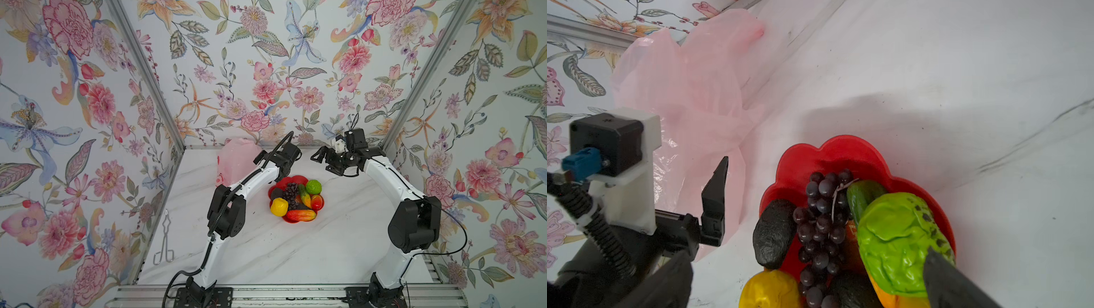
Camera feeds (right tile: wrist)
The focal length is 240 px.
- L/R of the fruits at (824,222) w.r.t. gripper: right
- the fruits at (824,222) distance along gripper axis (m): 0.13
